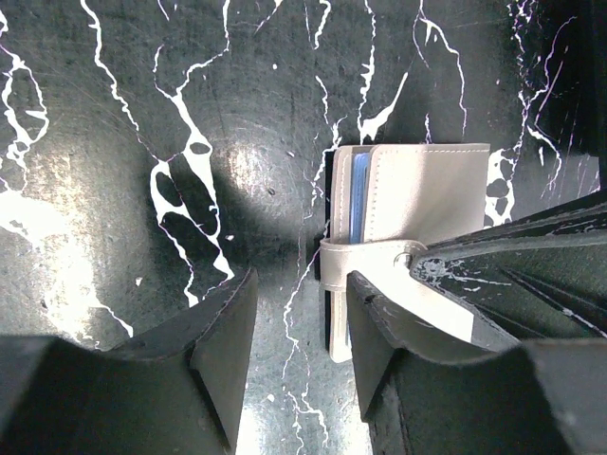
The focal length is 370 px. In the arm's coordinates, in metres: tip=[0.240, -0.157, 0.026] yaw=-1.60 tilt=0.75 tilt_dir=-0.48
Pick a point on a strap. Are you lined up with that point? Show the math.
Strap: at (333, 265)
Where the gripper would land if lowered vertically: (285, 266)
Gap right in the image ~ 0.019 m
Gap up in the image ~ 0.001 m
Image right, in the arm's axes = (cos(yaw), sin(yaw)) = (cos(-1.60), sin(-1.60)) = (-0.029, -1.000)
Image up, in the arm's axes = (-sin(yaw), cos(yaw)) = (1.000, -0.029)
Move = gap right * image right + gap up * image up = 0.019 * (-0.029, -1.000) + 0.001 * (1.000, -0.029) = (0.000, -0.019) m
New position = tip + move = (0.240, -0.157) + (0.000, -0.019) = (0.240, -0.176) m
Distance to move = sqrt(0.000**2 + (-0.019)**2) = 0.019 m
Lined up (within 0.02 m)? 0.019 < 0.02, so yes
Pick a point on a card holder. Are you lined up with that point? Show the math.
Card holder: at (427, 194)
Where the gripper would land if lowered vertically: (285, 266)
Gap right in the image ~ 0.062 m
Gap up in the image ~ 0.032 m
Image right, in the arm's axes = (cos(yaw), sin(yaw)) = (cos(-1.60), sin(-1.60)) = (-0.029, -1.000)
Image up, in the arm's axes = (-sin(yaw), cos(yaw)) = (1.000, -0.029)
Move = gap right * image right + gap up * image up = 0.062 * (-0.029, -1.000) + 0.032 * (1.000, -0.029) = (0.030, -0.063) m
New position = tip + move = (0.240, -0.157) + (0.030, -0.063) = (0.270, -0.220) m
Distance to move = sqrt(0.030**2 + (-0.063)**2) = 0.070 m
Lined up (within 0.02 m)? 0.070 >= 0.02, so no
